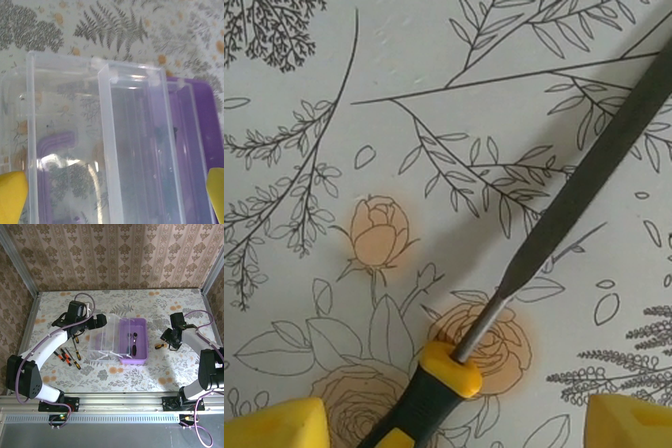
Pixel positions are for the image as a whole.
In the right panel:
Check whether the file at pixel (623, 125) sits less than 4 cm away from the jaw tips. No.
